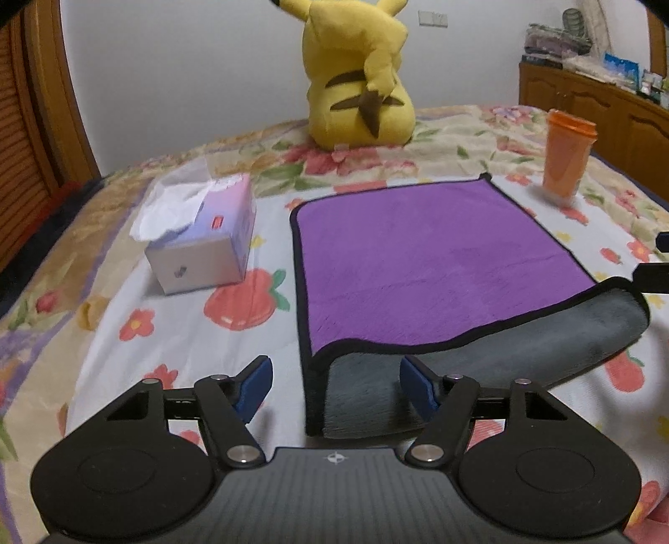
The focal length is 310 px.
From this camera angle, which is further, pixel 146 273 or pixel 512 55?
pixel 512 55

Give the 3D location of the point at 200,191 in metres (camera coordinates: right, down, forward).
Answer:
(-0.152, -0.109, 0.309)

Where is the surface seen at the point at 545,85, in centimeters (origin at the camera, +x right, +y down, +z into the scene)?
(115.5, -113.8, 115.6)

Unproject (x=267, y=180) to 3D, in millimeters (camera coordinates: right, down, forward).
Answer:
(-127, -197, 528)

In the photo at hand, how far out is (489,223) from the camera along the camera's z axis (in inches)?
12.74

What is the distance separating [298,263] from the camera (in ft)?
0.970

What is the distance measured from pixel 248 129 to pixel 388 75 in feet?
3.834

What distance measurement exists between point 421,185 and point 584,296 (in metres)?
0.266

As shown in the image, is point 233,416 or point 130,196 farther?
point 130,196

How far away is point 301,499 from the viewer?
47 mm

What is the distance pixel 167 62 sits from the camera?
3.494 ft

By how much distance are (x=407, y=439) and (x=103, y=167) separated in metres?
1.992

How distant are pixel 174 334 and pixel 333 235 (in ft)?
0.614

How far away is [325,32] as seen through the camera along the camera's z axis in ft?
1.440

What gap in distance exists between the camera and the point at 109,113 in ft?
3.725

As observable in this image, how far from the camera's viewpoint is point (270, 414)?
18.5 cm

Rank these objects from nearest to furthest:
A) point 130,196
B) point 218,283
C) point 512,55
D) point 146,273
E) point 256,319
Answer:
point 256,319, point 218,283, point 146,273, point 130,196, point 512,55

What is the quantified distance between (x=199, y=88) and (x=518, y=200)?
1544mm

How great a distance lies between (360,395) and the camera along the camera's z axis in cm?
15.5

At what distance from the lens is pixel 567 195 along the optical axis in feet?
1.139

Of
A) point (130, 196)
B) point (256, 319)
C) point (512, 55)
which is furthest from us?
point (512, 55)

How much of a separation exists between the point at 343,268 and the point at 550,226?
275 mm

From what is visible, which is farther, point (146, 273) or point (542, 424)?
point (146, 273)
